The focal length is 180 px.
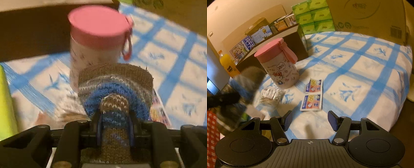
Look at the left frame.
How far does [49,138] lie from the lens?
0.09 m

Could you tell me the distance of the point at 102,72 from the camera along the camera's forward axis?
5.49 inches

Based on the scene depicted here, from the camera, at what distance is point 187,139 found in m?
0.08

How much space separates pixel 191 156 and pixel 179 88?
327 millimetres

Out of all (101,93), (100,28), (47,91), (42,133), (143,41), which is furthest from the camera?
(143,41)

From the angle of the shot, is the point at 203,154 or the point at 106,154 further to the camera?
the point at 106,154

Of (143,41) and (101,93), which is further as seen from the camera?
(143,41)

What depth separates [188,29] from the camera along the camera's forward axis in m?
0.57

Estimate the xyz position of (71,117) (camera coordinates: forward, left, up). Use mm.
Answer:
(271, 49, -51)

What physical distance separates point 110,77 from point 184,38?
477mm

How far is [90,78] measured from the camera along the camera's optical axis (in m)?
0.14

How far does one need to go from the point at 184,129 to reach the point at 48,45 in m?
0.34

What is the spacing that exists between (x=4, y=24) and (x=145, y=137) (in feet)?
1.05

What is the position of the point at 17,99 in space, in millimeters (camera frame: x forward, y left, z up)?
(300, 154, -30)

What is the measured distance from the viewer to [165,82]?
1.246ft

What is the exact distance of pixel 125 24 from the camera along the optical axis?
260 millimetres

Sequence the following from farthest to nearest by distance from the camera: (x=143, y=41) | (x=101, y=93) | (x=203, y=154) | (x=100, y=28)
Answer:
(x=143, y=41)
(x=100, y=28)
(x=101, y=93)
(x=203, y=154)

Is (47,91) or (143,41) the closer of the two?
(47,91)

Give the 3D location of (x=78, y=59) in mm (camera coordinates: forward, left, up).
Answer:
(279, 39, 38)

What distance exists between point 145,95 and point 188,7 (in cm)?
53.3

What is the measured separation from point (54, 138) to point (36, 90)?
0.813 feet

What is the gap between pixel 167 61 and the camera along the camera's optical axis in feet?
1.42

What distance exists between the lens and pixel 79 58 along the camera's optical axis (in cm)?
27.6
